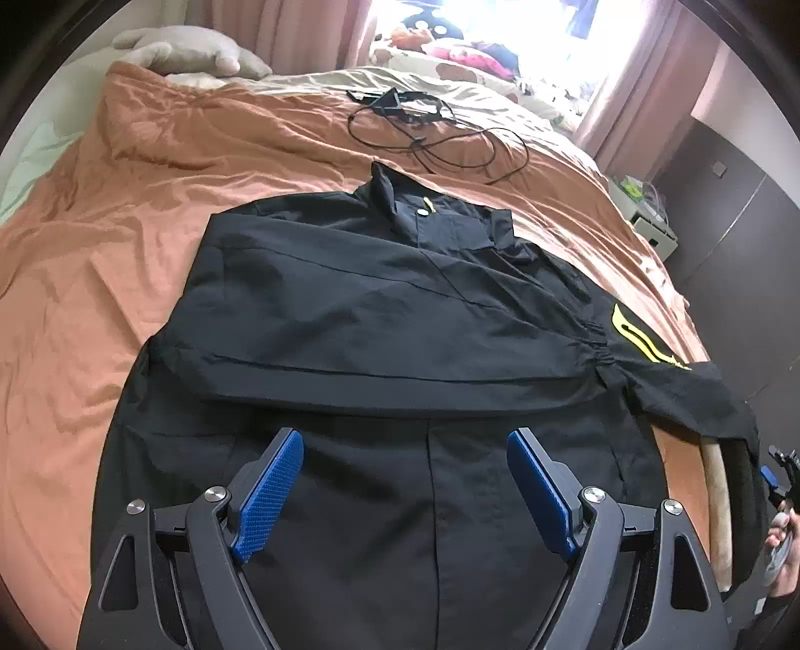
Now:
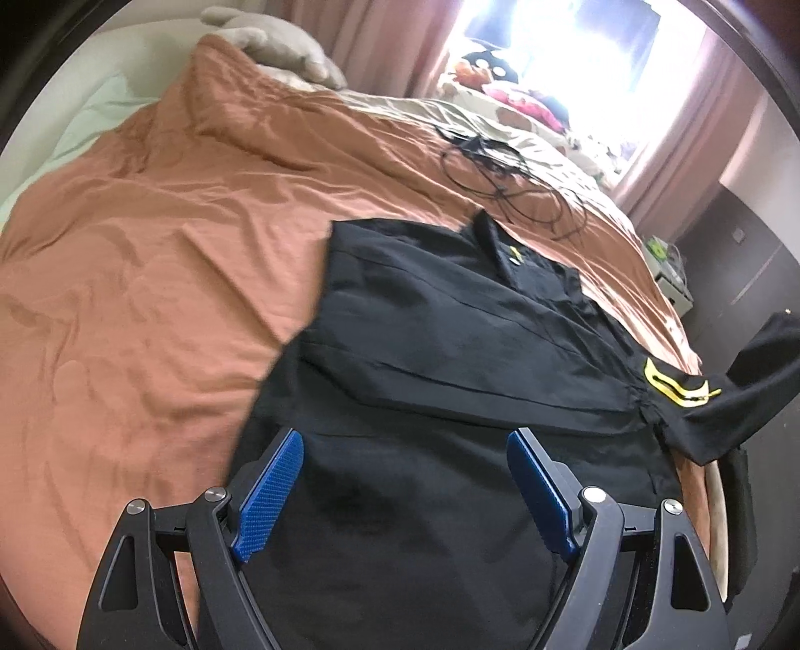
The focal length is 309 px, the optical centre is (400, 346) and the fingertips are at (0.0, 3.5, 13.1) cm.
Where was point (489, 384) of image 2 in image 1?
[352, 363]
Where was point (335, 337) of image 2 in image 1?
[179, 336]
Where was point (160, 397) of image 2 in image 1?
[64, 415]
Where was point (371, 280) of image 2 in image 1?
[231, 267]
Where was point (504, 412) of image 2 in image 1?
[373, 396]
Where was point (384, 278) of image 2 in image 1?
[243, 262]
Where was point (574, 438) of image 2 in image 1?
[488, 421]
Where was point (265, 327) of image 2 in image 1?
[135, 336]
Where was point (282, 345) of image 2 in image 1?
[138, 353]
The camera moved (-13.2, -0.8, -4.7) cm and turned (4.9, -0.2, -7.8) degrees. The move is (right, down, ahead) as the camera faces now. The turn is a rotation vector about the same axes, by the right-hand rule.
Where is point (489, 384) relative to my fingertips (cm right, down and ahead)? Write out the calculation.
Same point in image 1: (352, 363)
Lens distortion: small
Without the rotation = (352, 363) rotated by (-4.9, 0.2, 7.8) degrees = (349, 383)
Shift in x = 349 − 489 = -140 px
Pixels from centre = 349 − 400 = -51 px
Depth = (focal length × move right − pixels from centre × move ahead) / shift = (309 × (-13.2) − (-51) × (-4.7)) / (-140) = (-4078.8 − 239.7) / (-140) = -4318.5 / (-140) = 30.8 cm
Right of the camera ≈ 9.2 cm
Down from the camera ≈ 3.9 cm
From the fingertips = (right, down, depth) − fingertips = (9.2, 3.9, 30.8) − (0.0, 3.5, 13.1) = (9.2, 0.4, 17.7) cm
Between the fingers? no
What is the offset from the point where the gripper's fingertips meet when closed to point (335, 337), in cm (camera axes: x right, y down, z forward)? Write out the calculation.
Same point in image 1: (179, 336)
Lens distortion: too large to triangulate
Depth ≈ 26.6 cm
Right of the camera ≈ -5.8 cm
Down from the camera ≈ -0.8 cm
From the fingertips = (right, down, depth) − fingertips = (-5.8, -0.8, 26.6) − (0.0, 3.5, 13.1) = (-5.8, -4.3, 13.5) cm
Between the fingers? no
